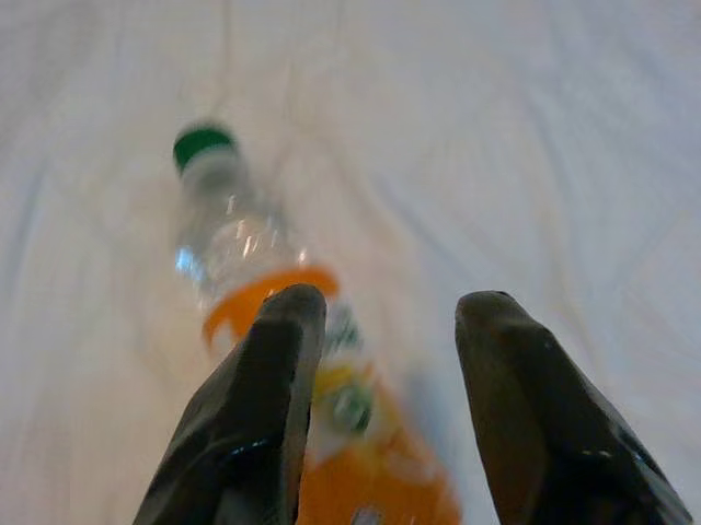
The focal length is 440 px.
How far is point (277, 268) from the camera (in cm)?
17.3
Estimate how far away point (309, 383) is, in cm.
7.8
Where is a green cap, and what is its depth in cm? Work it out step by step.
Location: (203, 143)
Opposite edges: (173, 157), (226, 132)
Span in pixels = √((226 - 173)² + (157 - 132)²) = 59 px
True span ≈ 2.8 cm
Distance = focal length · true span / span in pixels = 440 · 2.8 / 59 = 20.9 cm
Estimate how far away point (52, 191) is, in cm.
24.5
